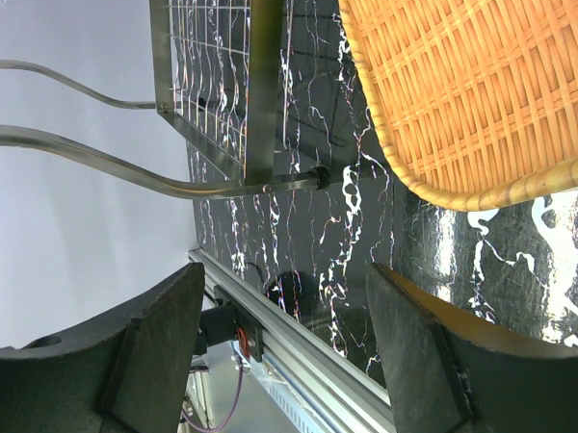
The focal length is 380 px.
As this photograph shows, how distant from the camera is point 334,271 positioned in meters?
0.39

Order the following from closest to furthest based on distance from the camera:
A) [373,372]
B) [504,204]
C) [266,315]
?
1. [504,204]
2. [373,372]
3. [266,315]

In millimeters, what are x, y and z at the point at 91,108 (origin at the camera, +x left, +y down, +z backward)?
(404, -222, -768)

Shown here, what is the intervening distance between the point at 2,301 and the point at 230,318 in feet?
1.62

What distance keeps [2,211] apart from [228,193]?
0.64 meters

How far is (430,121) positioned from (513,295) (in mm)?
117

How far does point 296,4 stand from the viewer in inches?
14.63

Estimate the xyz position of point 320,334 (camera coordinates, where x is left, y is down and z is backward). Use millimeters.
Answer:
(-36, 136, -434)

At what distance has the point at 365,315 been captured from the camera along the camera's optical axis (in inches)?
13.92

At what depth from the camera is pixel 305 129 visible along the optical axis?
1.284ft

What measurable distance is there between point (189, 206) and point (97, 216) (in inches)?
7.93

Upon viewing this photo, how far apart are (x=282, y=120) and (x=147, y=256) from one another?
59.2 centimetres

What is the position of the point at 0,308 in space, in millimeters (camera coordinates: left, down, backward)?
(587, 187, -755)

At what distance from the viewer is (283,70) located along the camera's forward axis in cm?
41.2

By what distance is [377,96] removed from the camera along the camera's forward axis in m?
0.23

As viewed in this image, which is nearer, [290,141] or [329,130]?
[329,130]

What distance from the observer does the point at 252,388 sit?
66.8cm

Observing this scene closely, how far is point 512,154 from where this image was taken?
17.1 cm

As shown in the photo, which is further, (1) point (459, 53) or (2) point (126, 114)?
(2) point (126, 114)

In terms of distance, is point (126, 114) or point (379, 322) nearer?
point (379, 322)

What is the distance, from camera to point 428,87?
0.21 m

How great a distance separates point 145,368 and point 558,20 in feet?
0.65

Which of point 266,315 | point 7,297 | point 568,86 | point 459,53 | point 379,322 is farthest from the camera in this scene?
point 7,297
